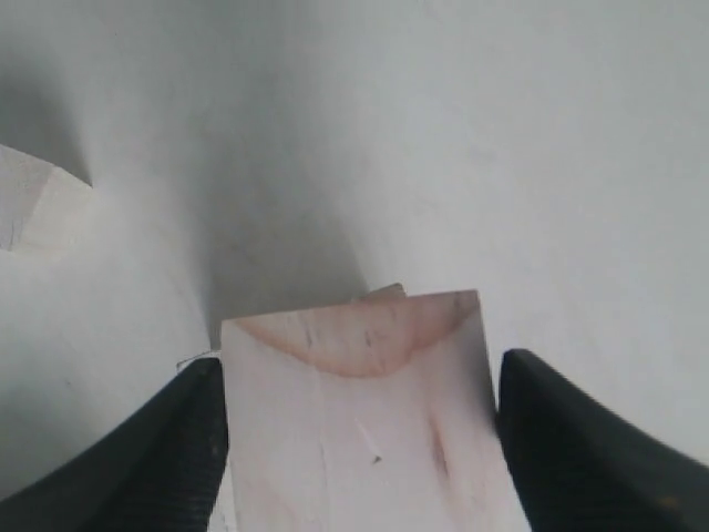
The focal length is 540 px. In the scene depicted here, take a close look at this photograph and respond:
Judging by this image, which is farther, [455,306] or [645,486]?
[455,306]

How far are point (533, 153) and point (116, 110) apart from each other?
20.8 centimetres

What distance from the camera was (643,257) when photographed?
0.282m

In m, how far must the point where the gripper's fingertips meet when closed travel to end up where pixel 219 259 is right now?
0.156

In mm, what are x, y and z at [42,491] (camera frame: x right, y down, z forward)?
(-39, 31, 69)

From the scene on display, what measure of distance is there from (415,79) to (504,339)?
13.9 centimetres

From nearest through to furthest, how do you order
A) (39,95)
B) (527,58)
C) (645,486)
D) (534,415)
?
(645,486) < (534,415) < (39,95) < (527,58)

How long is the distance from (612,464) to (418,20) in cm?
25.9

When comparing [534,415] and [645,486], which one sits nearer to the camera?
[645,486]

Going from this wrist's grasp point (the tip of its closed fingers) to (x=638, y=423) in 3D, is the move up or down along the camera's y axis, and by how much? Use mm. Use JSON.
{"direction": "down", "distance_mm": 55}

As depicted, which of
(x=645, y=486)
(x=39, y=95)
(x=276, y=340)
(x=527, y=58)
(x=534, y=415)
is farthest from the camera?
(x=527, y=58)

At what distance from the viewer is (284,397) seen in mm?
108

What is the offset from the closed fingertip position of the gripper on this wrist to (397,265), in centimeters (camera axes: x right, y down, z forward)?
(2.0, -2.3, 14.8)

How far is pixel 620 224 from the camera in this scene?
0.284 metres

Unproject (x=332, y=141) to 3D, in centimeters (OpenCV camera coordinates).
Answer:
(-1.0, -5.2, 27.3)

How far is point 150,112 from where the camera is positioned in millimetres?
265

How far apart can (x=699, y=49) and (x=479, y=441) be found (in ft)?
0.990

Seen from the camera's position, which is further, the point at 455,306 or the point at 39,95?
the point at 39,95

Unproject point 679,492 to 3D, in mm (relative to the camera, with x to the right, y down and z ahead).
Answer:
(38, 29, 65)

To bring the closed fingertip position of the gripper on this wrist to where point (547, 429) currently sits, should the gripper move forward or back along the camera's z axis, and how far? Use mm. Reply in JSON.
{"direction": "back", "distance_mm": 36}

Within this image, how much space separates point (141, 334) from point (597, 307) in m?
0.222

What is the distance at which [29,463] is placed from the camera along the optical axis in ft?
0.788

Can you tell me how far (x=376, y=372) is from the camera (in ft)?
0.357

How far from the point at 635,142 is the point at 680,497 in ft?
0.872

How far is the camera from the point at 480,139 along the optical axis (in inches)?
11.08

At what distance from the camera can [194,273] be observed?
25.8 centimetres

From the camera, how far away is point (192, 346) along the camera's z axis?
0.831 feet
